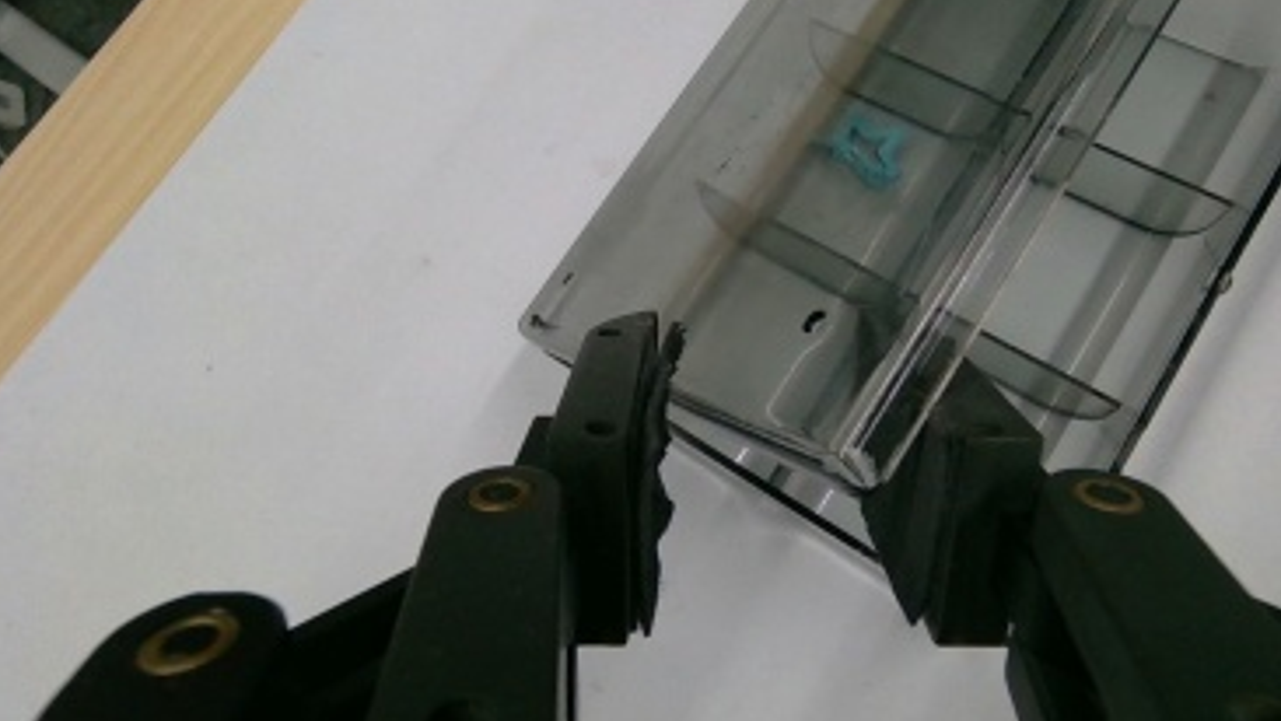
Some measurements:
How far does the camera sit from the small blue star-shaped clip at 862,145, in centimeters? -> About 22.8 centimeters.
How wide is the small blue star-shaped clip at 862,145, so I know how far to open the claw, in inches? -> About 0.9 inches.
